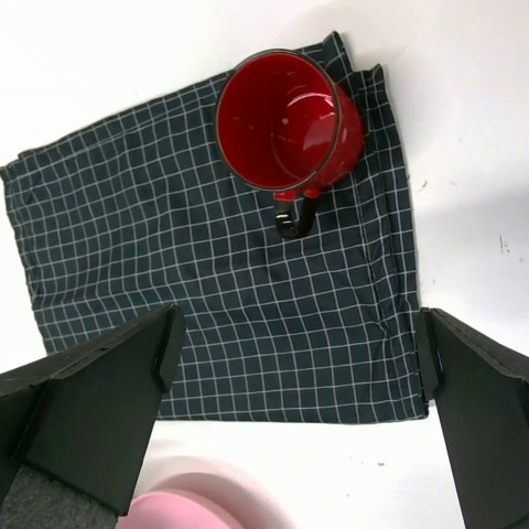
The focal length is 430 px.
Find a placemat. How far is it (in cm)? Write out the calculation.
Pixel: (130, 215)
Endpoints: (182, 89), (262, 420)
Span in pixels = sqrt((262 - 182)^2 + (420 - 89)^2) = 341 px
Real span: about 30.7 cm
Depth = focal length * real span / span in pixels = 430 * 30.7 / 341 = 38.7 cm
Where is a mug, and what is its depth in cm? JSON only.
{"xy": [289, 135], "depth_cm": 35.5}
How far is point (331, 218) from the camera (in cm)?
35.0
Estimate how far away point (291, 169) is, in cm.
35.8
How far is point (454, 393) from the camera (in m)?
0.117
